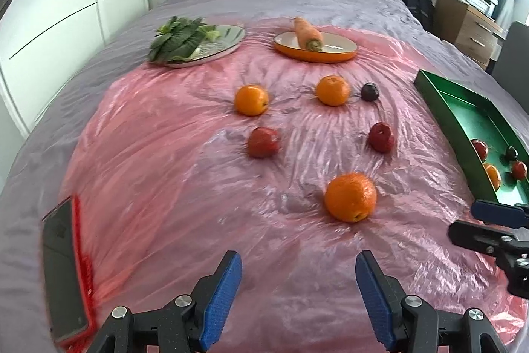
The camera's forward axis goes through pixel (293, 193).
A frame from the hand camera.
- With axes x forward, y right, z up, give the vector in cm that goes from the camera to the carrot.
= (35.1, 2.3, 28.9)
